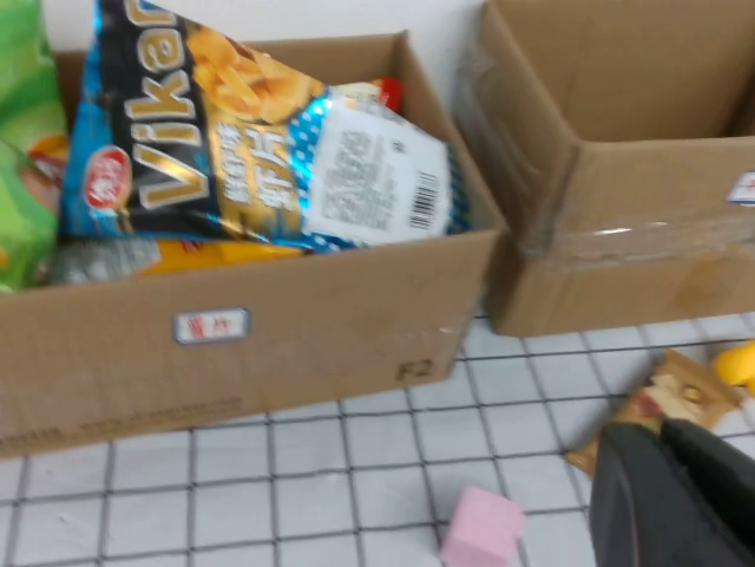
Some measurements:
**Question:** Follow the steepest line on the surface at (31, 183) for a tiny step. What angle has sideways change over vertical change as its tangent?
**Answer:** ~51 degrees.

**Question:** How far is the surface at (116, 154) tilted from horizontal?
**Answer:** ~24 degrees.

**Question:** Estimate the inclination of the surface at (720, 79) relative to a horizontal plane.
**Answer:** ~88 degrees.

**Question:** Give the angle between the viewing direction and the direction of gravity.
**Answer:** ~44 degrees.

